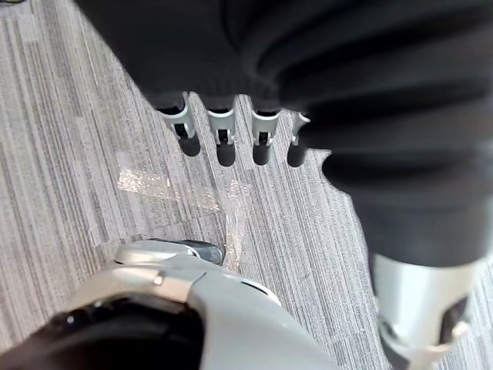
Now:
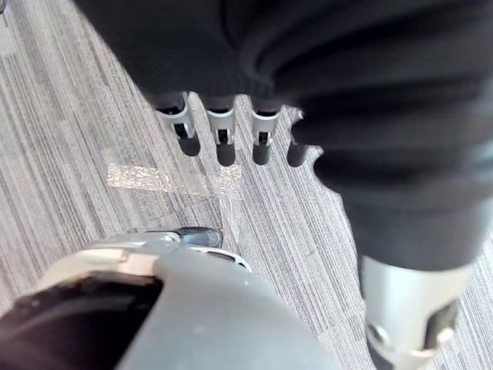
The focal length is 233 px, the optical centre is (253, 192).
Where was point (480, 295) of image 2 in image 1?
hidden
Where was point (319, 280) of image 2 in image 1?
[310, 304]
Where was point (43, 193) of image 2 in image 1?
[48, 187]
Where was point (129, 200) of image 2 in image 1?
[138, 206]
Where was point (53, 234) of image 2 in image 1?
[52, 231]
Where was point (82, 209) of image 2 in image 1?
[87, 209]
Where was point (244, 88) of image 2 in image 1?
on the gripper
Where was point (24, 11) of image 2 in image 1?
[53, 1]
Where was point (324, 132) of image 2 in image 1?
on the gripper
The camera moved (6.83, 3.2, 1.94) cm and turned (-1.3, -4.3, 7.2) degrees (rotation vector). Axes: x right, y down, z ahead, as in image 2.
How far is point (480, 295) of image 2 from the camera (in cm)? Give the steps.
Same point in image 1: hidden, so can't triangulate
Depth ≈ 64.7 cm
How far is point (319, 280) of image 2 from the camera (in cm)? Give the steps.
Same point in image 1: (310, 304)
Lens distortion: small
With the camera's turn undone = (310, 304) rotated by (1.3, 4.3, -7.2) degrees = (342, 291)
Disparity in x = 342 - 319 = 23 px
Pixels from centre = 342 - 253 = 89 px
Depth = (focal length * move right - pixels from centre * move ahead) / disparity = (233 * 6.83 - 89 * 1.94) / 23 = (1591.39 - 172.66) / 23 = 1418.73 / 23 = 61.7 cm
